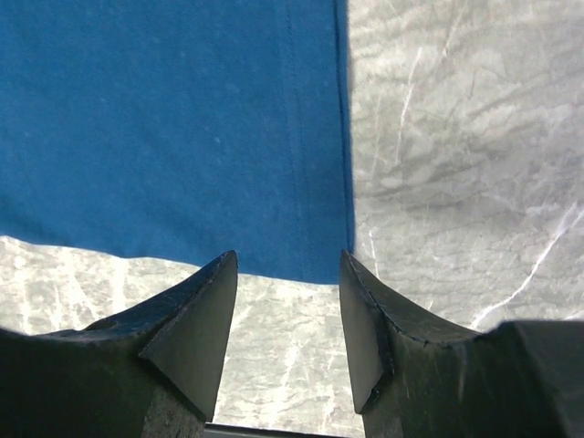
Query: In which direction and by how much should the end effector translate sideways to align with the blue cloth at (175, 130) (millimetres)? Answer in a sentence.
Result: The arm's lateral step to align the jaws with the blue cloth is 59 mm left.
Query: Along the approach direction, how far is the blue cloth past the fingertips (millimetres)? Answer in a sentence.
Result: Along the gripper's pointing direction, the blue cloth lies ahead of the fingertips by 69 mm.
